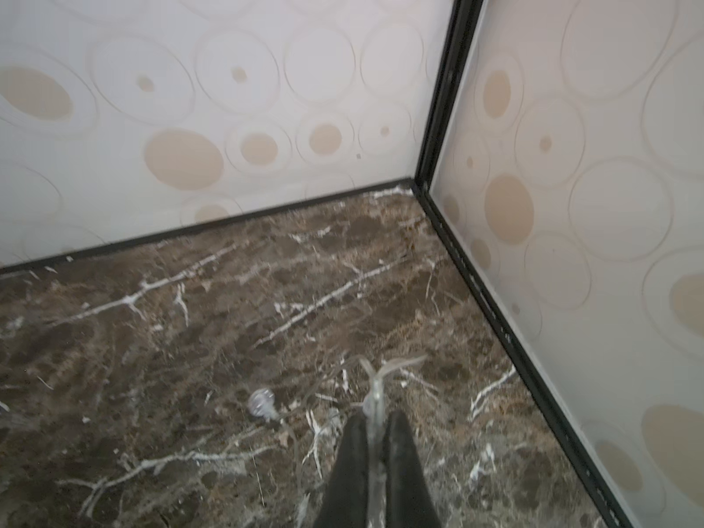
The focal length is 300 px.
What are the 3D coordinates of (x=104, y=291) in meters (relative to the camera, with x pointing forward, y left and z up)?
(0.472, 0.364, -0.039)

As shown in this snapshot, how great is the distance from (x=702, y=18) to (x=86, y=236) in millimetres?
784

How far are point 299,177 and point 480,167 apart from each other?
1.072ft

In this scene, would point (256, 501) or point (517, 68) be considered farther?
point (517, 68)

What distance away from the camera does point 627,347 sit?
312 mm

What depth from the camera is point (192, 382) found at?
40.2 centimetres

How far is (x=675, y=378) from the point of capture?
0.890ft

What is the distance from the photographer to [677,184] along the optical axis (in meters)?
0.236

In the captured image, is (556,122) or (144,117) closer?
(556,122)

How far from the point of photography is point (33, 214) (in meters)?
0.479

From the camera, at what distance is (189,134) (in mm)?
455

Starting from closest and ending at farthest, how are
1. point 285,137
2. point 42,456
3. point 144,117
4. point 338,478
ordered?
point 338,478 < point 42,456 < point 144,117 < point 285,137

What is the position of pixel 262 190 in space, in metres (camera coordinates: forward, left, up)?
(0.567, 0.163, 0.128)

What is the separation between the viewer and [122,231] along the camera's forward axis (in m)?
0.538

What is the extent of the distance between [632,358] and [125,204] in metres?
0.735

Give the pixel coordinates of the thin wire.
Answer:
(375, 396)

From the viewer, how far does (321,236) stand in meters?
0.528

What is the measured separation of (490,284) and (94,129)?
63.6cm
